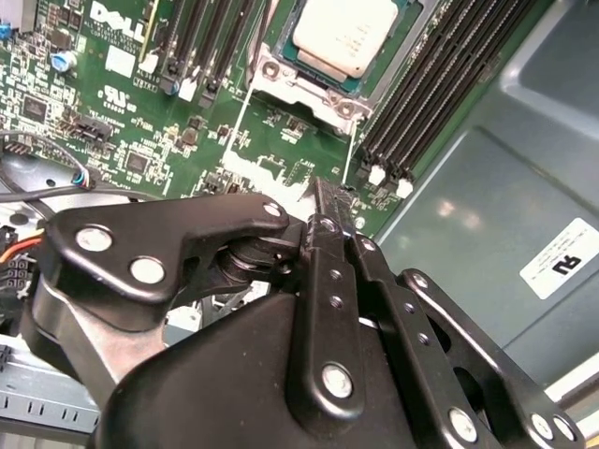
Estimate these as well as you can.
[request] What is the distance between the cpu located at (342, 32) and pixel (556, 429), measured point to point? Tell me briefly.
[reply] The segment joining the cpu located at (342, 32) and pixel (556, 429) has a length of 0.176 m.
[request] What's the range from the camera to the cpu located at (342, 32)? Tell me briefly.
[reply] The cpu located at (342, 32) has a depth from the camera of 0.182 m.
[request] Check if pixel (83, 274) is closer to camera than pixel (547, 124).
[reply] yes
